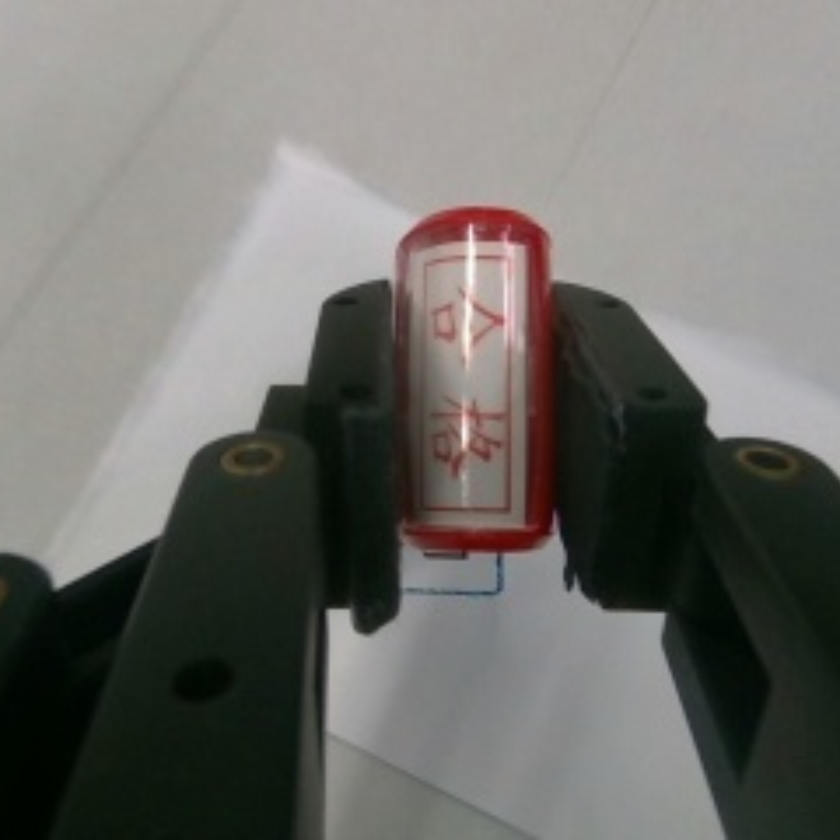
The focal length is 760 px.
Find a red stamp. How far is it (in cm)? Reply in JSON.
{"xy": [474, 379], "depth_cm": 10.3}
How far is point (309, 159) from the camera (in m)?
0.177
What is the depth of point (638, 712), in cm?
15.1
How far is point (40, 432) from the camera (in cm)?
16.0
